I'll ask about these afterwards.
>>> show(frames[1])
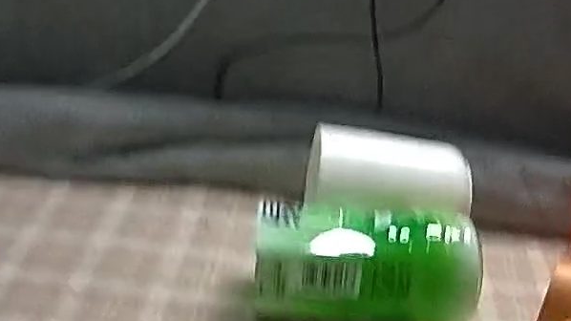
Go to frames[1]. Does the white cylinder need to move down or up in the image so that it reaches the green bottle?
down

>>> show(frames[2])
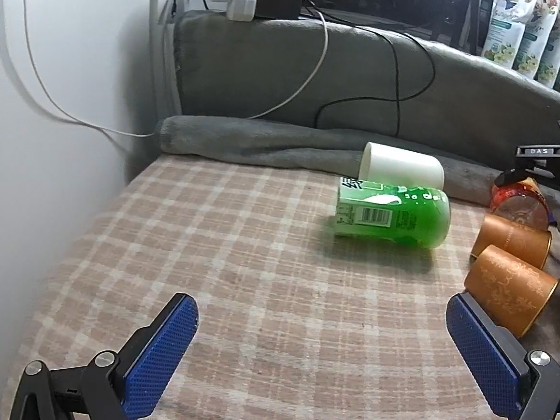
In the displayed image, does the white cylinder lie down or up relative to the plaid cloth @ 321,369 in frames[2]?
up

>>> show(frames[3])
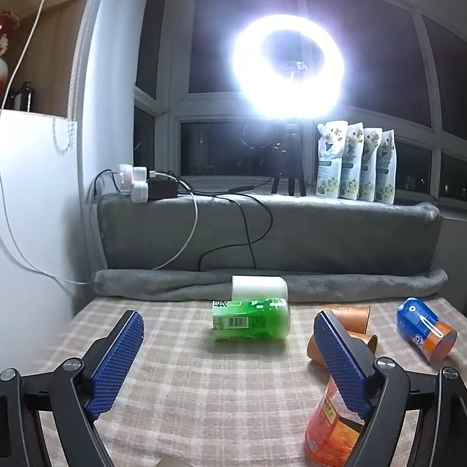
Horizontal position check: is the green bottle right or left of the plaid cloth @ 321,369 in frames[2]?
right

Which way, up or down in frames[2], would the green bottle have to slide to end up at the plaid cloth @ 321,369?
down

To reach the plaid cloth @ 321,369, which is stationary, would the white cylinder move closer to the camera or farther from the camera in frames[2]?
closer

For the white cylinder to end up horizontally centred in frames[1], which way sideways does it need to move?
left

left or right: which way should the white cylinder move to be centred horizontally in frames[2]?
left

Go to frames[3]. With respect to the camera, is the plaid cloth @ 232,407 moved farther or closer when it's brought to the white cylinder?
farther

